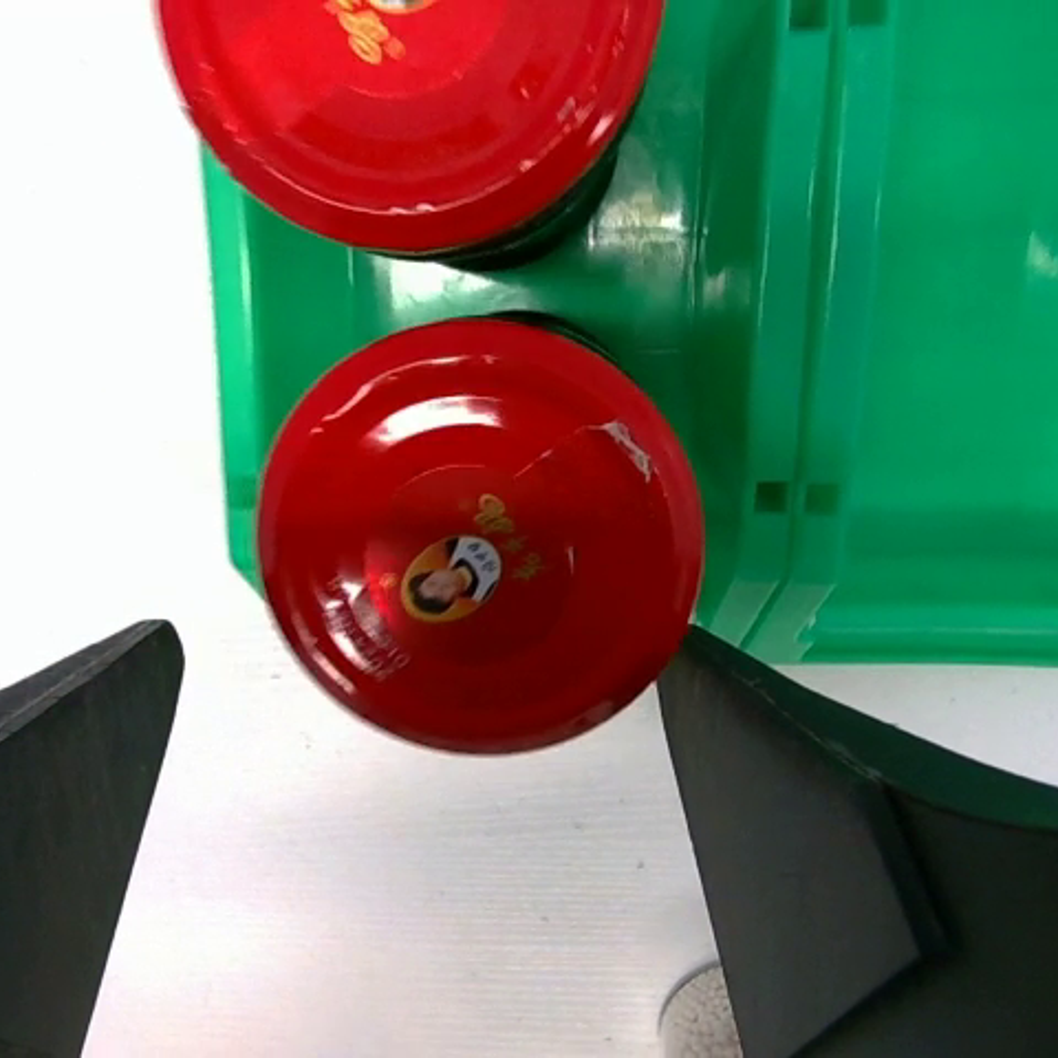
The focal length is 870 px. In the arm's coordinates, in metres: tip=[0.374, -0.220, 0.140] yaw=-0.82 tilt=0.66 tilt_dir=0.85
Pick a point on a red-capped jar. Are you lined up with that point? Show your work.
Red-capped jar: at (437, 131)
Where the gripper would land if lowered straight down: (418, 640)
Error right in the picture ≈ 0.005 m
Error up in the picture ≈ 0.077 m
Picture right, in the arm's axes = (cos(yaw), sin(yaw)) = (cos(-0.82), sin(-0.82)) = (0.682, -0.731)
Picture up, in the arm's axes = (-sin(yaw), cos(yaw)) = (0.731, 0.682)
Move = error right * picture right + error up * picture up = 0.005 * (0.682, -0.731) + 0.077 * (0.731, 0.682) = (0.060, 0.049) m
Goal = tip + move = (0.374, -0.220) + (0.060, 0.049) = (0.434, -0.171) m
Length of the move = sqrt(0.060^2 + 0.049^2) = 0.077 m
Lined up (within 0.02 m)? 0.077 >= 0.02, so no
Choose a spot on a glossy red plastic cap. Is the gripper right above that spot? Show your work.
Glossy red plastic cap: at (481, 519)
Where the gripper would land if lowered straight down: (418, 640)
Error right in the picture ≈ 0.012 m
Error up in the picture ≈ 0.026 m
Picture right, in the arm's axes = (cos(yaw), sin(yaw)) = (cos(-0.82), sin(-0.82)) = (0.682, -0.731)
Picture up, in the arm's axes = (-sin(yaw), cos(yaw)) = (0.731, 0.682)
Move = error right * picture right + error up * picture up = 0.012 * (0.682, -0.731) + 0.026 * (0.731, 0.682) = (0.027, 0.009) m
Goal = tip + move = (0.374, -0.220) + (0.027, 0.009) = (0.401, -0.211) m
Length of the move = sqrt(0.027^2 + 0.009^2) = 0.028 m
Lined up (within 0.02 m)? 0.028 >= 0.02, so no
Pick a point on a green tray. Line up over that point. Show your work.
Green tray: at (867, 254)
Where the gripper would land if lowered straight down: (418, 640)
Error right in the picture ≈ 0.081 m
Error up in the picture ≈ 0.068 m
Picture right, in the arm's axes = (cos(yaw), sin(yaw)) = (cos(-0.82), sin(-0.82)) = (0.682, -0.731)
Picture up, in the arm's axes = (-sin(yaw), cos(yaw)) = (0.731, 0.682)
Move = error right * picture right + error up * picture up = 0.081 * (0.682, -0.731) + 0.068 * (0.731, 0.682) = (0.105, -0.013) m
Goal = tip + move = (0.374, -0.220) + (0.105, -0.013) = (0.479, -0.233) m
Length of the move = sqrt(0.105^2 + (-0.013)^2) = 0.106 m
Lined up already (within 0.02 m)? 0.106 >= 0.02, so no
